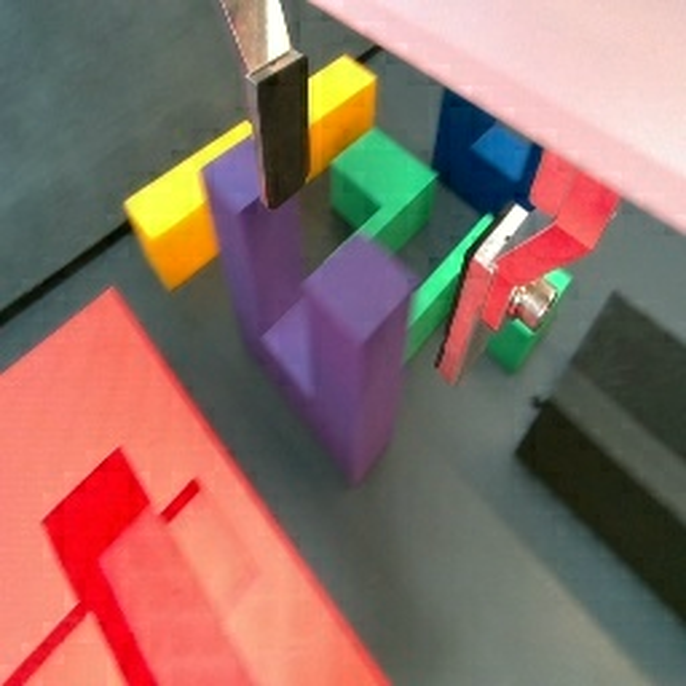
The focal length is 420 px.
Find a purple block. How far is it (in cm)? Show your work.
Pixel: (263, 263)
Endpoints: (222, 251), (298, 235)
Size in pixels = sqrt((298 - 222)^2 + (251 - 235)^2) = 78 px
Physical size: about 3.7 cm
Depth = focal length * physical size / size in pixels = 420 * 3.7 / 78 = 19.9 cm
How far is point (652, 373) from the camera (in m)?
0.23
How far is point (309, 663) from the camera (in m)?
0.14
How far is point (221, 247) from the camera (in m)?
0.21
